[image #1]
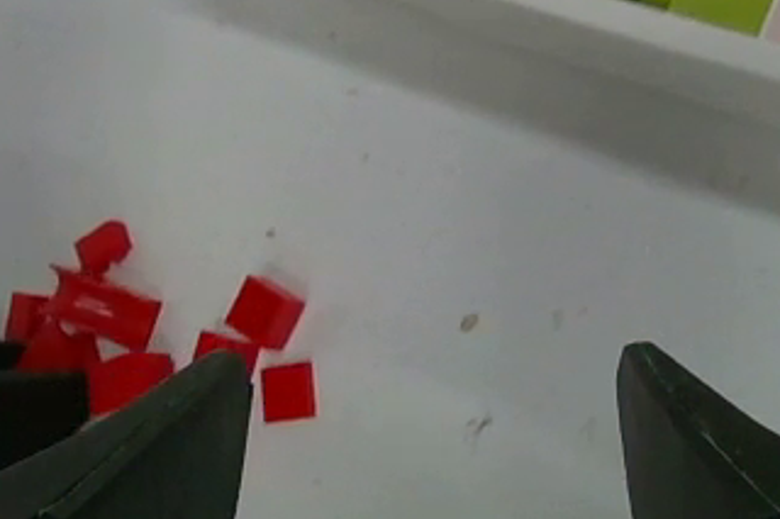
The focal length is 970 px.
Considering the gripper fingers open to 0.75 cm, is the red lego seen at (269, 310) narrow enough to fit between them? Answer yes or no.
no
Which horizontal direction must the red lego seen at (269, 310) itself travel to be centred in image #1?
right
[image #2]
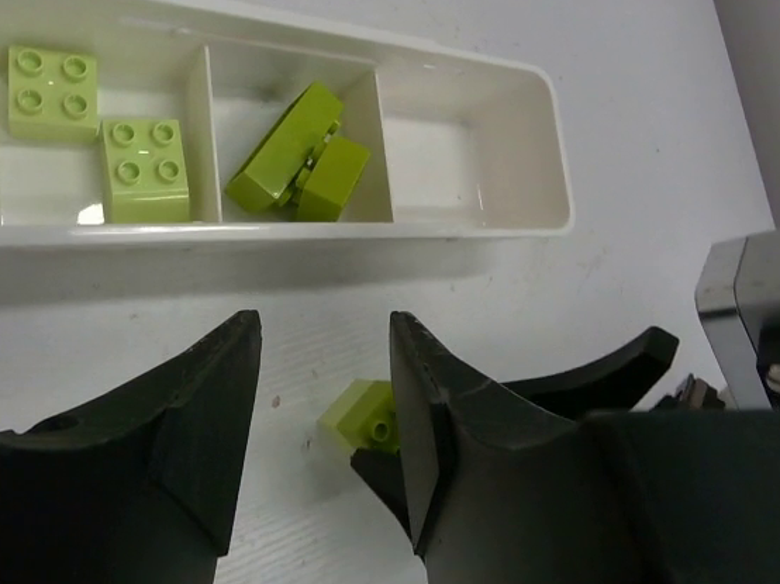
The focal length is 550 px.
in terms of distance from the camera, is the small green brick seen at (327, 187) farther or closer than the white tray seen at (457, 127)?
closer
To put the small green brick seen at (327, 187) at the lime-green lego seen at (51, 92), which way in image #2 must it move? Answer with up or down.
up
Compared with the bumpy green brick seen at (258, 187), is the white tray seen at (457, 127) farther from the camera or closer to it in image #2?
farther
